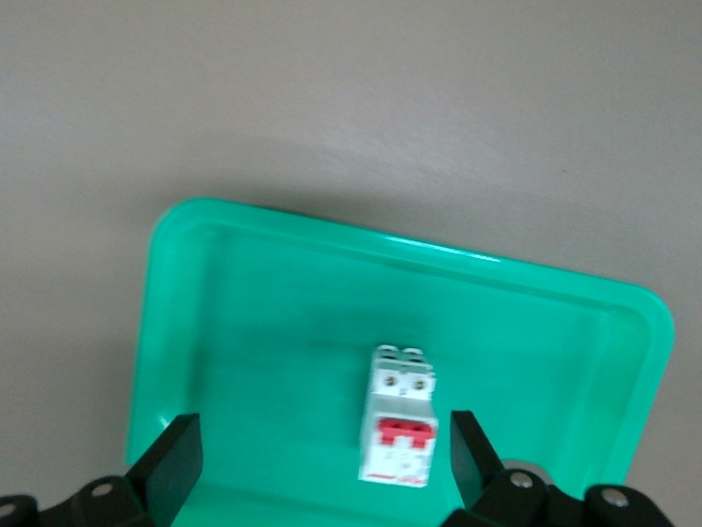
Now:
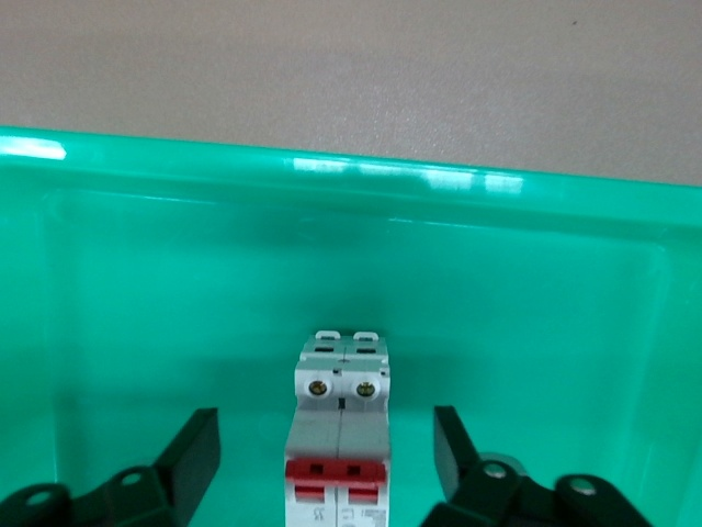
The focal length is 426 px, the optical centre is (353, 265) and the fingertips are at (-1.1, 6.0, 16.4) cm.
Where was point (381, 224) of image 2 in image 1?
[433, 281]
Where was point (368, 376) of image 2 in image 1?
[421, 376]
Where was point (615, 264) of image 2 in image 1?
[577, 320]
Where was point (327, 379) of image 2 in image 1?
[396, 376]
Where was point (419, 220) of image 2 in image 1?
[456, 280]
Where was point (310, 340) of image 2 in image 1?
[378, 350]
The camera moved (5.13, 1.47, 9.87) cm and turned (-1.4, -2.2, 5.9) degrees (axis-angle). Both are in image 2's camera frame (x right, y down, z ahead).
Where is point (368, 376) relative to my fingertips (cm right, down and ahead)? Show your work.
In image 1: (421, 376)
Lens distortion: small
With the camera's turn undone = (421, 376) rotated by (1.4, 2.2, -5.9) degrees = (448, 357)
Shift in x = 448 - 368 = 80 px
Pixels from centre = 448 - 353 = 95 px
Depth = (focal length × move right - pixels from centre × move ahead) / shift = (426 × 5.13 - 95 × 9.87) / 80 = (2185.38 - 937.65) / 80 = 1247.73 / 80 = 15.6 cm
Right of the camera = (x - centre x) × depth / focal length = (368 - 353) × 15.6 / 426 = 0.5 cm
Down from the camera = (y - centre y) × depth / focal length = (376 - 265) × 15.6 / 426 = 4.1 cm
Offset = (right, down, depth) - fingertips = (0.5, 4.1, 15.6) - (-1.1, 6.0, 16.4) = (1.6, -1.9, -0.8) cm
Between the fingers? no
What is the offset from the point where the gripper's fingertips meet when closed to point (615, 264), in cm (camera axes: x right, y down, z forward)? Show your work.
In image 1: (577, 320)
Lens distortion: small
With the camera's turn undone = (577, 320) rotated by (1.4, 2.2, -5.9) degrees = (602, 286)
Shift in y = 286 - 264 = 22 px
Pixels from centre = 286 - 265 = 21 px
Depth = (focal length × move down - pixels from centre × move ahead) / shift = (426 × 1.47 - 21 × 9.87) / 22 = (626.22 - 207.27) / 22 = 418.95 / 22 = 19.0 cm
Right of the camera = (x - centre x) × depth / focal length = (615 - 353) × 19.0 / 426 = 11.7 cm
Down from the camera = (y - centre y) × depth / focal length = (264 - 265) × 19.0 / 426 = 0.0 cm
Offset = (right, down, depth) - fingertips = (11.7, 0.0, 19.0) - (-1.1, 6.0, 16.4) = (12.8, -6.0, 2.6) cm
Between the fingers? no
